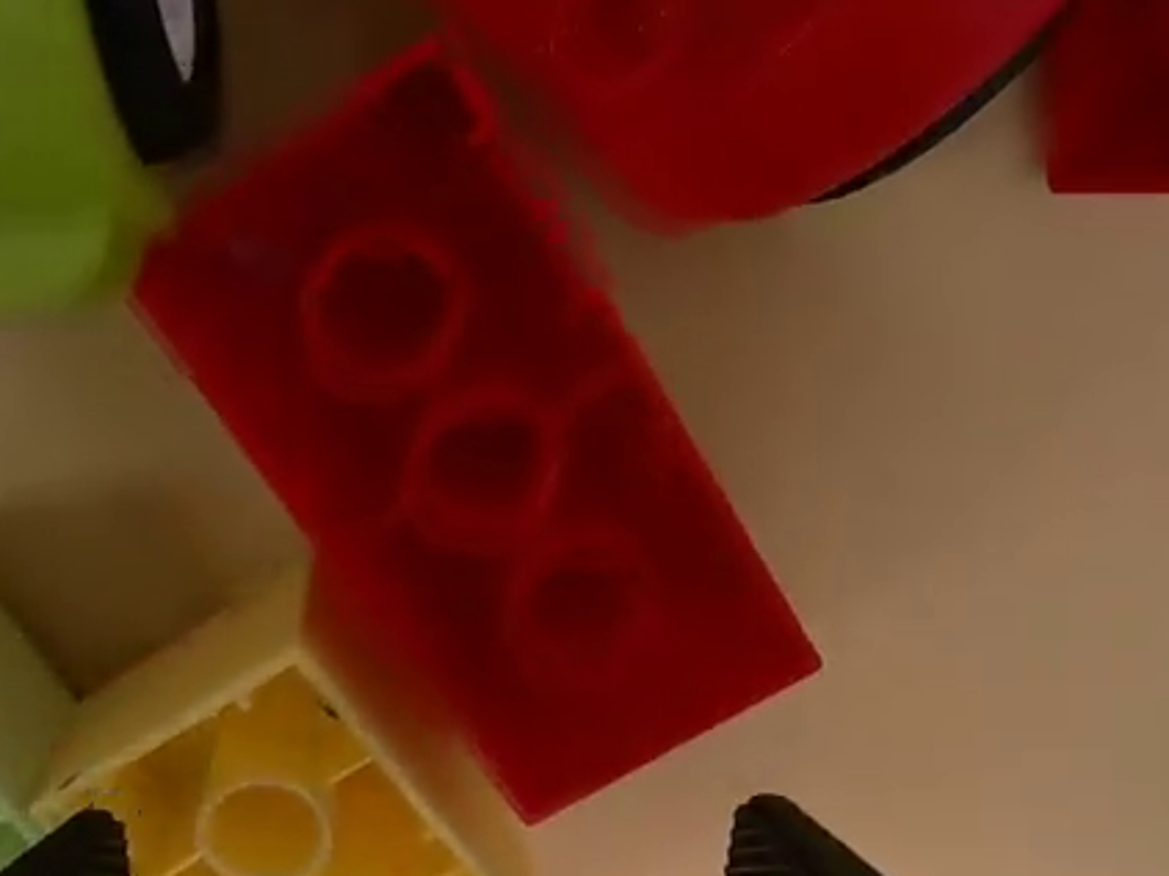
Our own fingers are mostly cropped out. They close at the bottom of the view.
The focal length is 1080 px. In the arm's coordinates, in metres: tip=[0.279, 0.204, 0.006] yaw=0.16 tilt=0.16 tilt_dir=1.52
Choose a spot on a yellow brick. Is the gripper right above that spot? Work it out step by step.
Yellow brick: at (316, 863)
Spot straight below the gripper: (428, 794)
Gap right in the picture ≈ -0.012 m
Gap up in the picture ≈ -0.009 m
Picture right, in the arm's axes = (cos(yaw), sin(yaw)) = (cos(0.16), sin(0.16)) = (0.987, 0.159)
Picture up, in the arm's axes = (-sin(yaw), cos(yaw)) = (-0.159, 0.987)
Move = gap right * picture right + gap up * picture up = -0.012 * (0.987, 0.159) + (-0.009) * (-0.159, 0.987) = (-0.010, -0.011) m
Goal = tip + move = (0.279, 0.204) + (-0.010, -0.011) = (0.269, 0.193) m
Distance to move = sqrt((-0.010)^2 + (-0.011)^2) = 0.015 m
Lined up (within 0.02 m)? 0.015 < 0.02, so yes
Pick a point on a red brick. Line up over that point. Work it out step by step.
Red brick: at (473, 451)
Spot straight below the gripper: (428, 794)
Gap right in the picture ≈ 0.004 m
Gap up in the picture ≈ 0.034 m
Picture right, in the arm's axes = (cos(yaw), sin(yaw)) = (cos(0.16), sin(0.16)) = (0.987, 0.159)
Picture up, in the arm's axes = (-sin(yaw), cos(yaw)) = (-0.159, 0.987)
Move = gap right * picture right + gap up * picture up = 0.004 * (0.987, 0.159) + 0.034 * (-0.159, 0.987) = (-0.001, 0.034) m
Goal = tip + move = (0.279, 0.204) + (-0.001, 0.034) = (0.278, 0.238) m
Distance to move = sqrt((-0.001)^2 + 0.034^2) = 0.034 m
Lined up before the move (within 0.02 m)? 0.034 >= 0.02, so no
